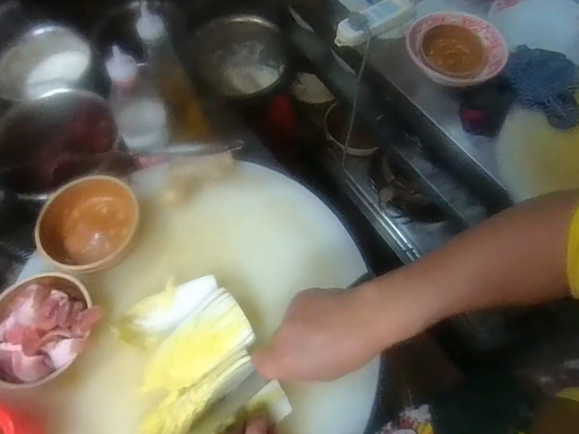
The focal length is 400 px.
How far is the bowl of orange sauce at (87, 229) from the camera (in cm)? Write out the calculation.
Edges: (36, 223), (139, 222)
Actual size ~ 12.7 cm
Apparent size = sqrt((139 - 36)**2 + (223 - 222)**2) = 103 px
Depth = focal length * actual size / apparent size = 400 * 12.7 / 103 = 49.3 cm
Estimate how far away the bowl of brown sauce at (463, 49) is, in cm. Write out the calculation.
Edges: (406, 49), (507, 49)
Actual size ~ 18.4 cm
Apparent size = 507 - 406 = 101 px
Depth = focal length * actual size / apparent size = 400 * 18.4 / 101 = 72.9 cm
